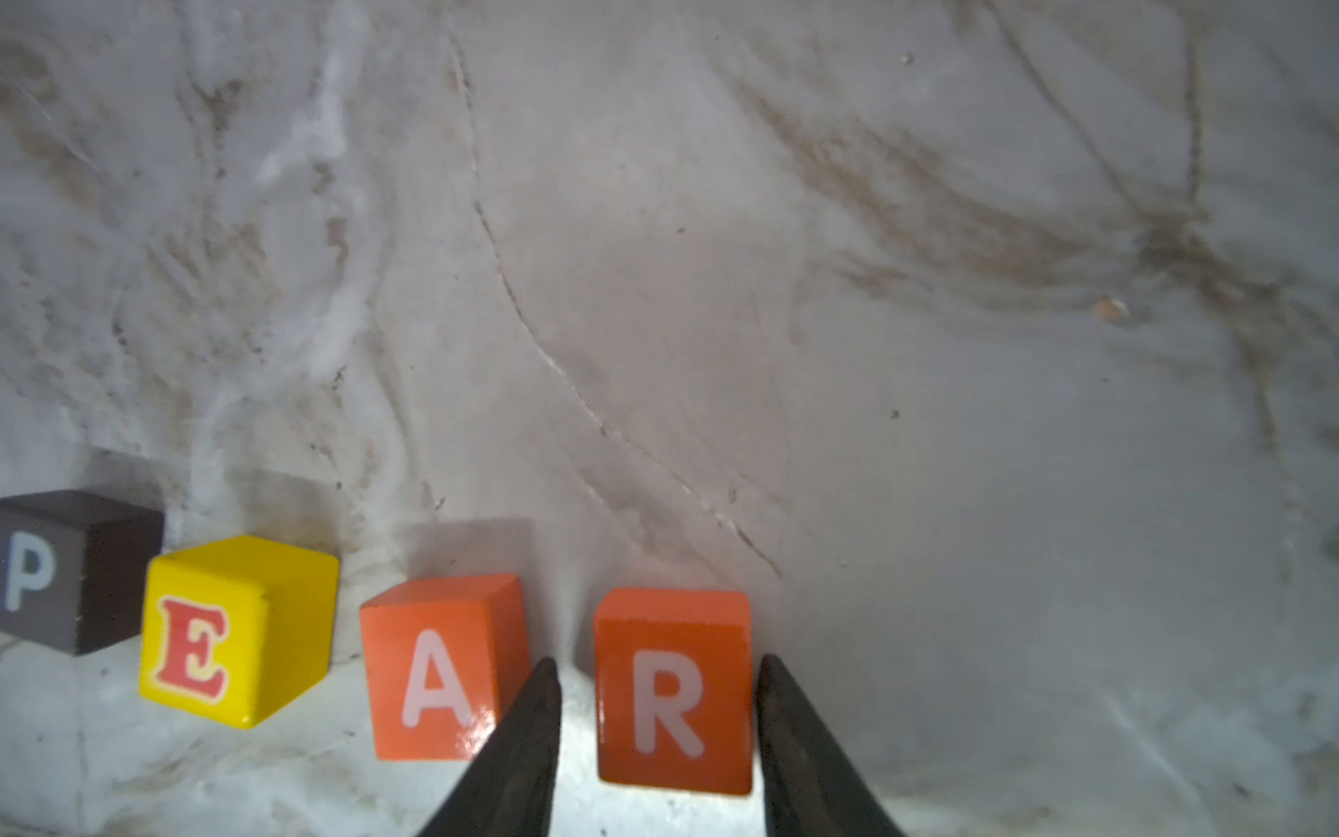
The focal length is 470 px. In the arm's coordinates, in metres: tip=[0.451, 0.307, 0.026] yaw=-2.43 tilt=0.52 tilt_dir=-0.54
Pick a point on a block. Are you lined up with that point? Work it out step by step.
Block: pixel (239, 597)
Going straight down, the gripper lands at: (662, 683)
Error right in the image ≈ -0.084 m
Error up in the image ≈ 0.016 m
Image right, in the arm's axes = (cos(yaw), sin(yaw)) = (cos(-2.43), sin(-2.43)) = (-0.757, -0.653)
Image up, in the arm's axes = (-sin(yaw), cos(yaw)) = (0.653, -0.757)
Move = error right × image right + error up × image up = -0.084 × (-0.757, -0.653) + 0.016 × (0.653, -0.757) = (0.074, 0.043) m
New position = tip + move = (0.451, 0.307) + (0.074, 0.043) = (0.525, 0.350) m
Distance to move = √(0.074² + 0.043²) = 0.086 m
Lined up (within 0.02 m)? 0.086 ≥ 0.02, so no
